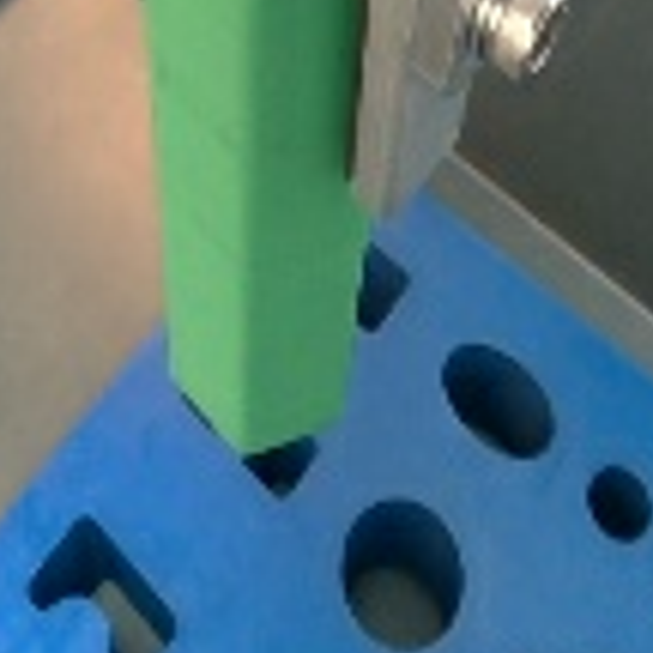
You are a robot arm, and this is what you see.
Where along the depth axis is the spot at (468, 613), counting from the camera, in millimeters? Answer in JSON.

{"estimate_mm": 339}

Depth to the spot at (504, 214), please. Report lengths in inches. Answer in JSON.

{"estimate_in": 18.5}

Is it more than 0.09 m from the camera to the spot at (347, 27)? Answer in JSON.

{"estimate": true}

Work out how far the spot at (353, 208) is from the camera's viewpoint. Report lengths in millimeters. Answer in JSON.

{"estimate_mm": 145}

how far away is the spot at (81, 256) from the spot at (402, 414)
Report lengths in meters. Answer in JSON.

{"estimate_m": 0.178}

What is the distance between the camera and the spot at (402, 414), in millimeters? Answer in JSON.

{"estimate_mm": 368}

